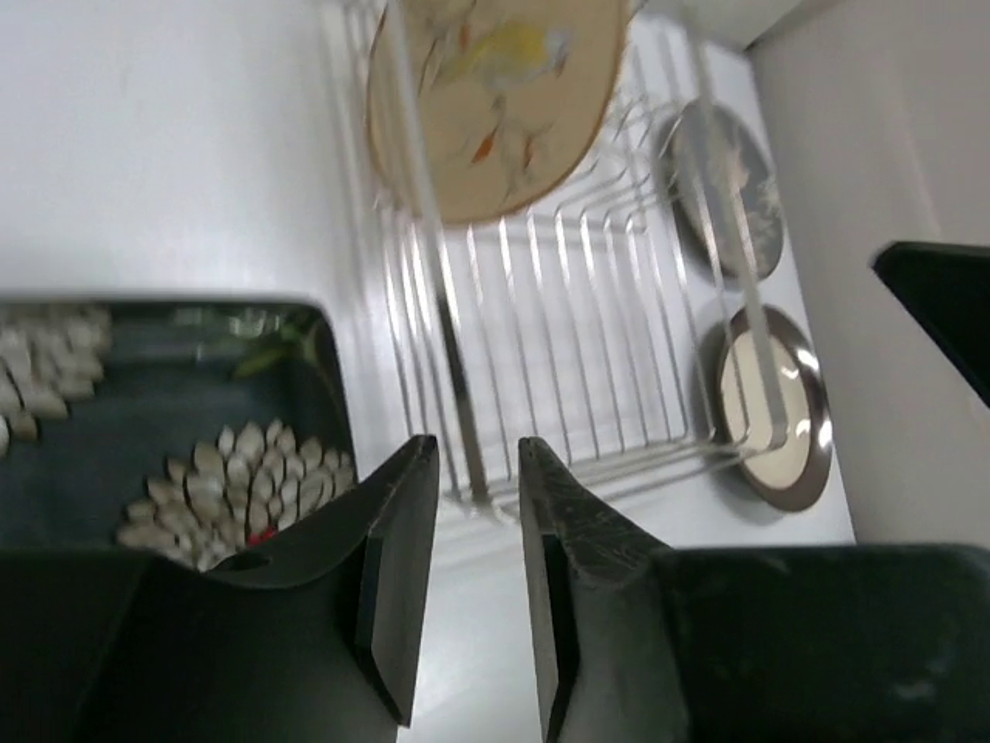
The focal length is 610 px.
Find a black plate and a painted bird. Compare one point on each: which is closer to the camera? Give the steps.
Black plate: pixel (194, 370), depth ≈ 31.7 cm
Painted bird: pixel (517, 53), depth ≈ 35.2 cm
Depths: 31.7 < 35.2
Closer to the camera: black plate
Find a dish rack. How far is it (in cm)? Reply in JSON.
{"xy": [559, 321], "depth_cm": 50.6}
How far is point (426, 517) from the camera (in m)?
0.13
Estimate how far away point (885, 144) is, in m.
0.74
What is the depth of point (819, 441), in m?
0.69
